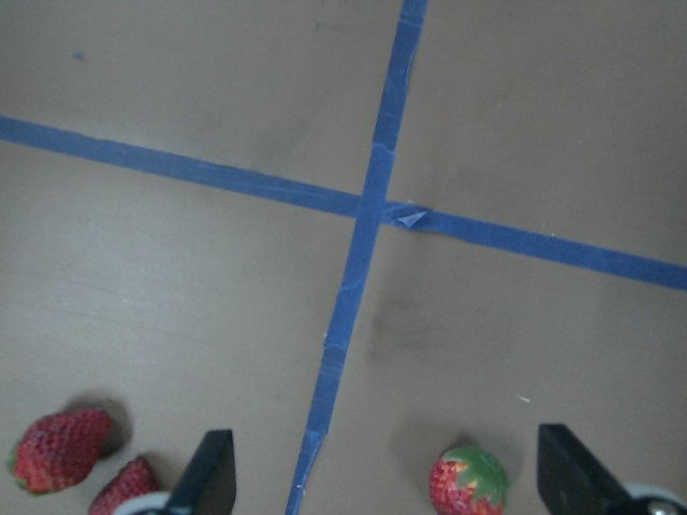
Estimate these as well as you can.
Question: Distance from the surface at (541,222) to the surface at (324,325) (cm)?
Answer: 10.2 cm

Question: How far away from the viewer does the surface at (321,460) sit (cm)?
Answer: 22.2 cm

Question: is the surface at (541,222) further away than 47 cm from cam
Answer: no

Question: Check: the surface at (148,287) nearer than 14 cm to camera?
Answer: no

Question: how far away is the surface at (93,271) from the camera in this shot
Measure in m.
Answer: 0.216 m

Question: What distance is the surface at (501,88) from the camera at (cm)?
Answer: 20.4 cm

